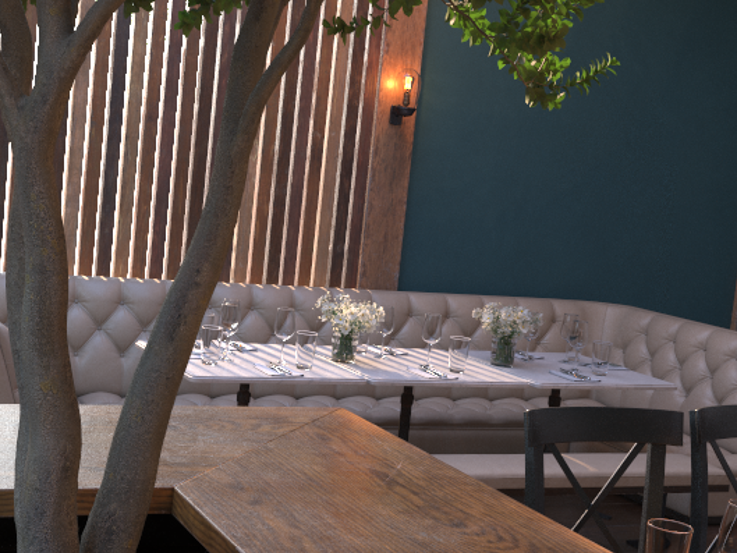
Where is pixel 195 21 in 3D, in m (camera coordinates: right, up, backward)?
(-0.40, 0.60, -2.86)

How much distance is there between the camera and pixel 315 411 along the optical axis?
2896 mm

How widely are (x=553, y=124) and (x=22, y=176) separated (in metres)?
6.18

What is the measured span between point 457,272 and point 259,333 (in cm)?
144

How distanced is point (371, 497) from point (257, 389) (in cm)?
431

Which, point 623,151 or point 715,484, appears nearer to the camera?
point 715,484

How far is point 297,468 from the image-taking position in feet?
7.74

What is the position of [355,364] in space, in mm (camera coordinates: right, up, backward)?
(-59, -394, -5556)

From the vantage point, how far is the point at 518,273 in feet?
24.8

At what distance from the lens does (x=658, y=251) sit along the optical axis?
8.00m

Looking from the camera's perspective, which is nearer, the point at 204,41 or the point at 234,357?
the point at 234,357

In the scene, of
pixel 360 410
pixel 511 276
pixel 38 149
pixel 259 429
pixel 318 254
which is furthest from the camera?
pixel 511 276

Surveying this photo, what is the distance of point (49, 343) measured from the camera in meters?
1.65

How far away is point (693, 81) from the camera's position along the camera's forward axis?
7.94m

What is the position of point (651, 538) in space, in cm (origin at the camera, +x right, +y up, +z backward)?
(59, -55, -267)

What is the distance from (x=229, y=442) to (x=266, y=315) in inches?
160

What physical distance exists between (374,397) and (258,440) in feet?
14.1

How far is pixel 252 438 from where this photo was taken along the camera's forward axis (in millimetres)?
2565

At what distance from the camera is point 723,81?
805cm

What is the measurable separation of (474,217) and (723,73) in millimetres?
1976

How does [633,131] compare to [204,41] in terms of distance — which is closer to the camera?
[204,41]

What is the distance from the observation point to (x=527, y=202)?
7518mm

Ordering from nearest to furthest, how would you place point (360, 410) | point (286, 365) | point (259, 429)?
1. point (259, 429)
2. point (286, 365)
3. point (360, 410)
